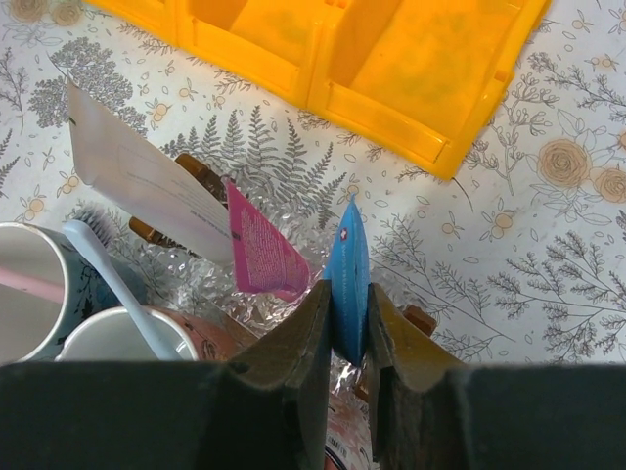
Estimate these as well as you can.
Tell me the distance from the viewpoint to the surface at x=524, y=200. (Unit: cm) Tell me briefly.
About 31.0 cm.
What distance is the surface at x=33, y=141 from the camera at (cm)? Tell me briefly.
Roughly 39.4 cm.
What distance is the surface at x=351, y=352 from the camera at (cm)? Answer in a sentence.
It's 11.8 cm away.
Which has more distance from the camera: the surface at x=228, y=247 or the surface at x=303, y=338? Tell me briefly.
the surface at x=228, y=247
Which is further off, the surface at x=121, y=93 or the surface at x=350, y=272? Answer in a sentence.
I think the surface at x=121, y=93.
What's the length of the vector from the surface at x=351, y=352 to the surface at x=121, y=93 (cm)? Tell me briefly.
Roughly 36.0 cm.
